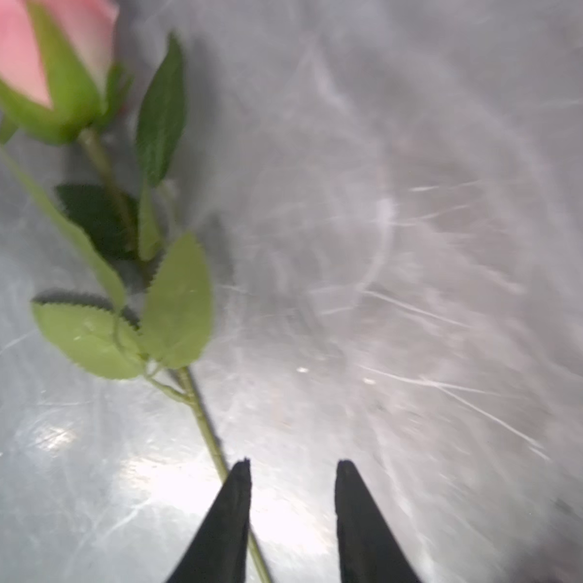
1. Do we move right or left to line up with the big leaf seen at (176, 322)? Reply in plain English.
The answer is left.
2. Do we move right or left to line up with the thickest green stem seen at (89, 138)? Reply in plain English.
The answer is left.
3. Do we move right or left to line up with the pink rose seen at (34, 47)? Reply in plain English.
The answer is left.
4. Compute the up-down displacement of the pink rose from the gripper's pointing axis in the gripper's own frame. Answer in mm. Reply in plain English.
Shift 108 millimeters up to line up.
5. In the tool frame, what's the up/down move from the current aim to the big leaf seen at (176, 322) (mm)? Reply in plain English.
Shift 13 millimeters up to line up.
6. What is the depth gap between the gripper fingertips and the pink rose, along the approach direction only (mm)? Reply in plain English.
Estimated 70 millimeters.
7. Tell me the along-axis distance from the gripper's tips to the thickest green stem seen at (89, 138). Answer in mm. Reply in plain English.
81 millimeters or so.
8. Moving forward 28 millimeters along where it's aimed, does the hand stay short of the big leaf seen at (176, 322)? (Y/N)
Y
